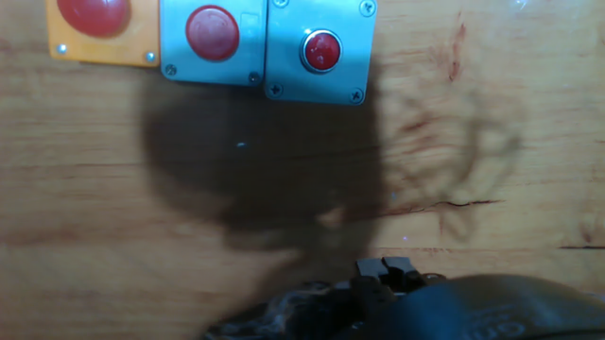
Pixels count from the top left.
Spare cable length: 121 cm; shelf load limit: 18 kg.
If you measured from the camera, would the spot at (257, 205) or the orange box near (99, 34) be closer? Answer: Going with the orange box near (99, 34).
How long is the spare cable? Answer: 121 cm
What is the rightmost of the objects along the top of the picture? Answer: a blue box with a red push button
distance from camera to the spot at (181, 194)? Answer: Roughly 16.2 in from the viewpoint.
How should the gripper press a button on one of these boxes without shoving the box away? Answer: Close the jaws and push straight down gently on the middle of the button.
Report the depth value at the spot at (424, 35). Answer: That's 15.5 in.
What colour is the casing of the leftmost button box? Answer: yellow-orange
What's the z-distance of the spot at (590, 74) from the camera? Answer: Depth: 17.0 in.
